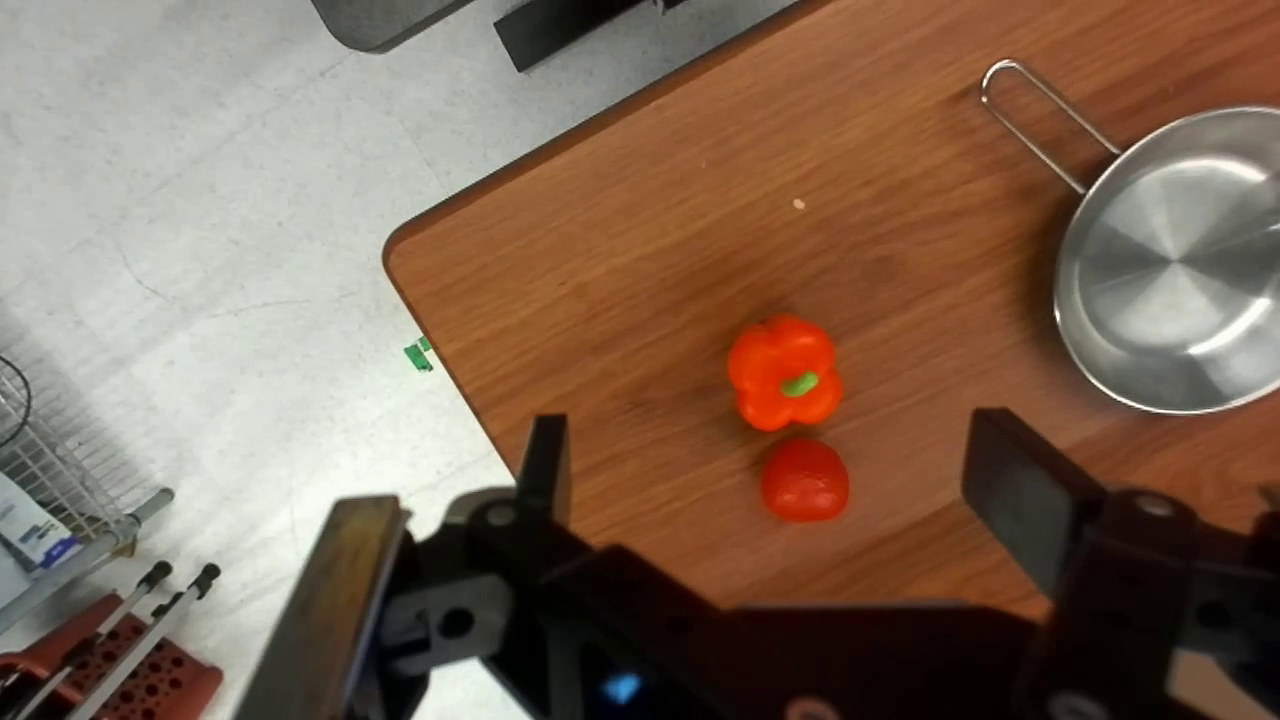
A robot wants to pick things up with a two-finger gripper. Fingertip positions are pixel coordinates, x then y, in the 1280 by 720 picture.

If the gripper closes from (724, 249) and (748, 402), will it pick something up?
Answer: No

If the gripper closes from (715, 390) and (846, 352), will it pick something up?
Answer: Yes

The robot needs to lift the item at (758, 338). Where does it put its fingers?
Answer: [[707, 387], [856, 352]]

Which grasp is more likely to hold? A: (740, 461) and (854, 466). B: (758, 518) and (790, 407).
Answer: A

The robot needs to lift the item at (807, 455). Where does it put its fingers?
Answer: [[738, 491], [856, 444]]

